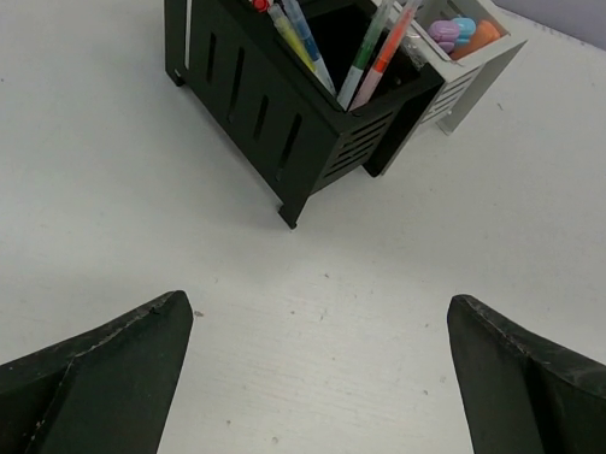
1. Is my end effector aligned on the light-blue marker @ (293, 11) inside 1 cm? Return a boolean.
false
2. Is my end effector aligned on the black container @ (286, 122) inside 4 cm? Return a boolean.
false
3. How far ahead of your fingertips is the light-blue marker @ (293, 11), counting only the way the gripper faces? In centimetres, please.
around 22.5 cm
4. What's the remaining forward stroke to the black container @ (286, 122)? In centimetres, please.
around 18.8 cm
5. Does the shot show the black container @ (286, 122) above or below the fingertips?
above
